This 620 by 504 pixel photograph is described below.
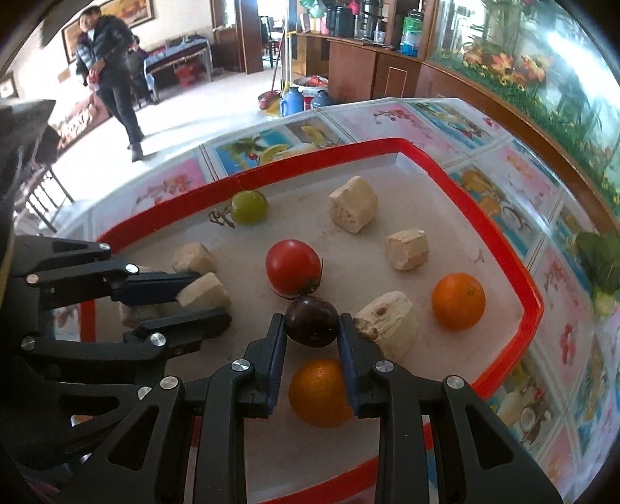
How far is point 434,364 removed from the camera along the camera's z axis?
0.387ft

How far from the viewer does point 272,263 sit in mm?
129

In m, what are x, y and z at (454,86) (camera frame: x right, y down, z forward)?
(0.703, -0.826, 0.752)

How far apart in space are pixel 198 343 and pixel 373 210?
13.3cm

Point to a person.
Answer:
[112, 78]

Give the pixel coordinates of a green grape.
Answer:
(250,206)

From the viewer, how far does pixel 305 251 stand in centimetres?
12.8

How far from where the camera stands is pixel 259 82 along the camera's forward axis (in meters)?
2.281

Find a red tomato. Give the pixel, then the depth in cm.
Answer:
(293, 266), 12.4 cm

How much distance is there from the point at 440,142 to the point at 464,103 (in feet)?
0.821

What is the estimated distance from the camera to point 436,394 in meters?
0.063

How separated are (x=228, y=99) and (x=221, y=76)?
123.5 cm

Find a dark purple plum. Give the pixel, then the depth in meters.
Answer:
[312,320], 0.106 meters

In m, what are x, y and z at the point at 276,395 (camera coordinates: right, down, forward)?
(-0.011, 0.049, 0.075)

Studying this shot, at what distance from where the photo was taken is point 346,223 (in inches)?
6.29

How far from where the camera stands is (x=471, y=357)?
11.8 centimetres

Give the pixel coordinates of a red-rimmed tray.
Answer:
[515, 271]

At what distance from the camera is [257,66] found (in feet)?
8.507

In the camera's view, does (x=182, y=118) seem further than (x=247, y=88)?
No

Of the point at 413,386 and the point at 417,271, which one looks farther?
the point at 417,271

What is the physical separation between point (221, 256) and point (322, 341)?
0.090 metres
